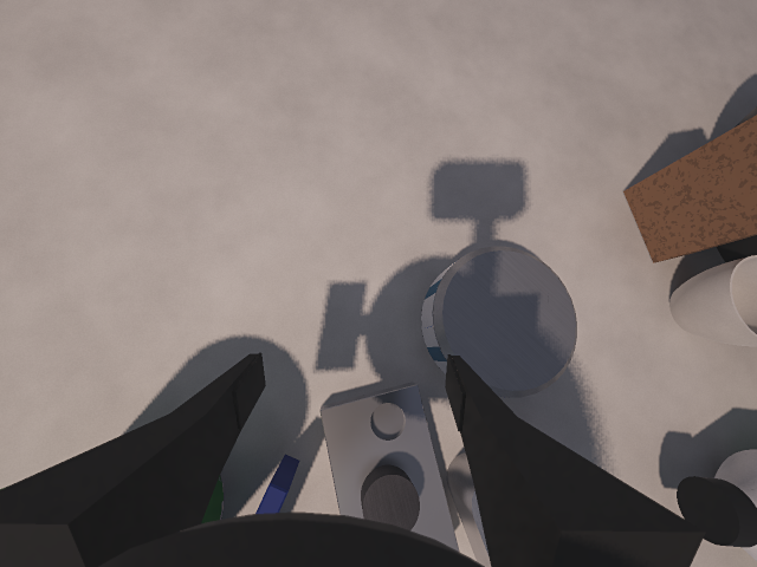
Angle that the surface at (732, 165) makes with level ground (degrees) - 90 degrees
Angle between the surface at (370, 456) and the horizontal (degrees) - 0 degrees
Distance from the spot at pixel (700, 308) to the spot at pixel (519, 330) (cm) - 12.8 cm
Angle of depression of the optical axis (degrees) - 76 degrees
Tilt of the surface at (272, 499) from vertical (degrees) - 89 degrees
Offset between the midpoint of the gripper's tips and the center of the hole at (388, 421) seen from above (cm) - 3.7 cm
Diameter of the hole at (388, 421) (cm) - 1.9 cm
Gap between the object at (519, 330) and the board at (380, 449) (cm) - 1.8 cm
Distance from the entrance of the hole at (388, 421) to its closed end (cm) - 0.5 cm
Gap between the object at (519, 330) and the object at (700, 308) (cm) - 8.8 cm
